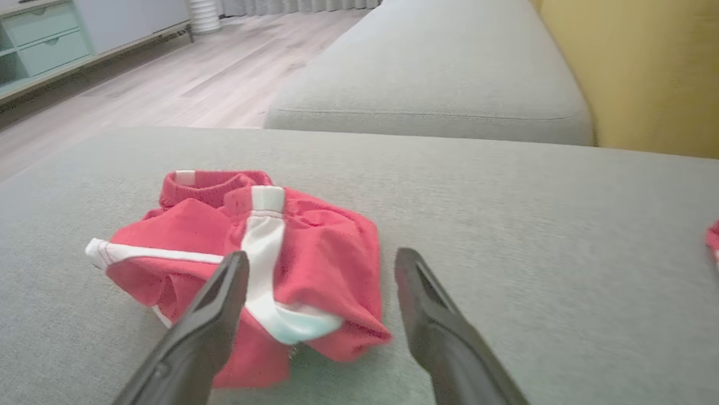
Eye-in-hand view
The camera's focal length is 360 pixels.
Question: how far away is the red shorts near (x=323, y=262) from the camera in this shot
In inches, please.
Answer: about 7.2 inches

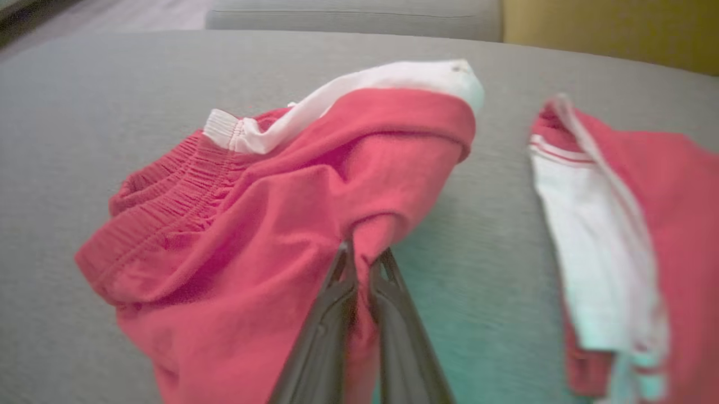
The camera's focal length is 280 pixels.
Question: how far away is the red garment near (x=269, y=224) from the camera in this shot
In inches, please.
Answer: about 4.6 inches

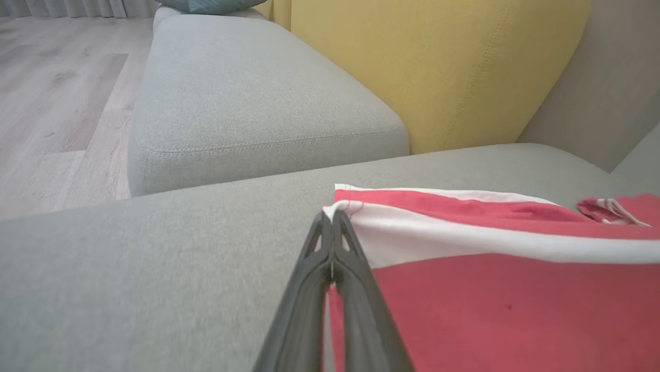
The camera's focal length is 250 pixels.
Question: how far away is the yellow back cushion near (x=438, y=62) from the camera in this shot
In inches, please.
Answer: about 20.6 inches

